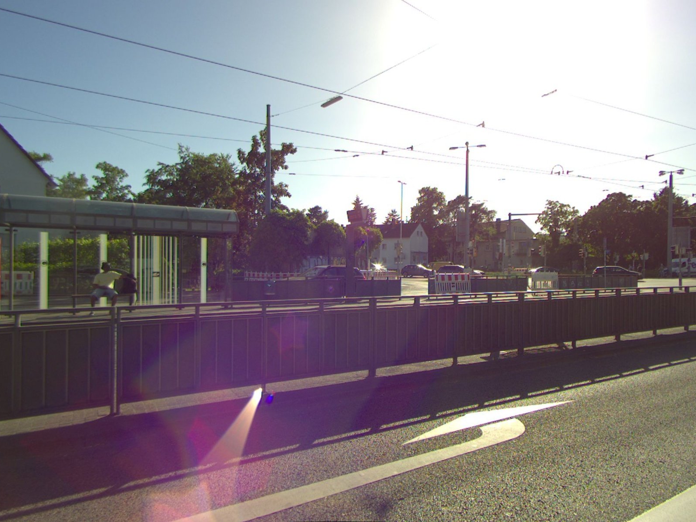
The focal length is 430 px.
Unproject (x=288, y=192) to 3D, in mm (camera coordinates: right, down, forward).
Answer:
(-4445, -4868, 31745)

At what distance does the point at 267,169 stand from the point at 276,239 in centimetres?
399

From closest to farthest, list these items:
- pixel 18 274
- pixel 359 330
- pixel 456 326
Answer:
pixel 359 330 < pixel 456 326 < pixel 18 274

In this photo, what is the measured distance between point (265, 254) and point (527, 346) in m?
19.3

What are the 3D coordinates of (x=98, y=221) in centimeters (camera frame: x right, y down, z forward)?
(-636, -96, 1085)

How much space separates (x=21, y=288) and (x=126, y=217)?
11.6 meters

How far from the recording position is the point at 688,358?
270 inches

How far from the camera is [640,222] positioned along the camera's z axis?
221 feet

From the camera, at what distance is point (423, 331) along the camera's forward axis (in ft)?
18.9

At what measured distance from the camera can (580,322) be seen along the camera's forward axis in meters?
7.70

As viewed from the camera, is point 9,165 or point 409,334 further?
point 9,165

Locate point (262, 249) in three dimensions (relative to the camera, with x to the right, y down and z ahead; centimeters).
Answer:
(-492, -61, 2457)

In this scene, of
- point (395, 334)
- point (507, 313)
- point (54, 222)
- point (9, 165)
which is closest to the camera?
point (395, 334)

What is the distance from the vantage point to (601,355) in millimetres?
7021

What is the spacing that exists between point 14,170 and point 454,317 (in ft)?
101

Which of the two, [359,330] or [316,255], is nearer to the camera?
[359,330]

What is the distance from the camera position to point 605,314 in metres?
8.13

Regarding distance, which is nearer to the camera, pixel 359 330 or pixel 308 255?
pixel 359 330

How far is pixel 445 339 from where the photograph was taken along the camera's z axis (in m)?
6.00

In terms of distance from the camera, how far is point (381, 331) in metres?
5.41

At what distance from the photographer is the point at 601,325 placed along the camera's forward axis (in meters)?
8.12

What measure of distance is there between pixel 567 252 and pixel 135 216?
6801cm

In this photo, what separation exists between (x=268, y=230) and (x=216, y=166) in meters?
27.4
